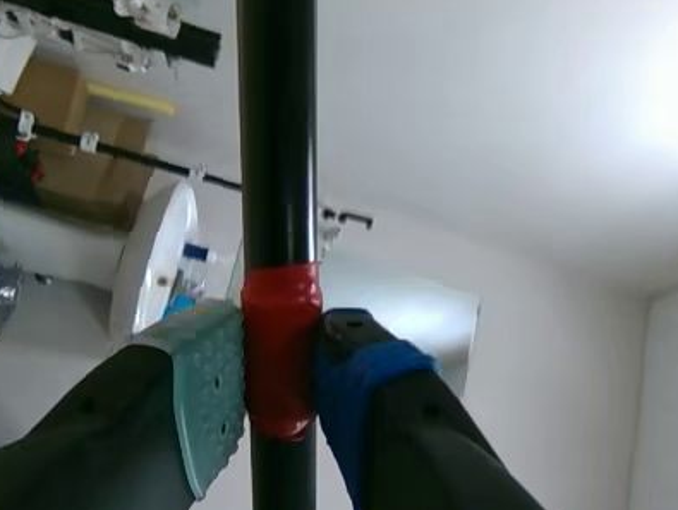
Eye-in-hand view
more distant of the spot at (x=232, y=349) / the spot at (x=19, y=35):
spot at (x=19, y=35)
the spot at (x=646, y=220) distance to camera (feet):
7.0
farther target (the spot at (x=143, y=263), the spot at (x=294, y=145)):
spot at (x=143, y=263)
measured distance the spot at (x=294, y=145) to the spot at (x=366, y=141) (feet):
6.7
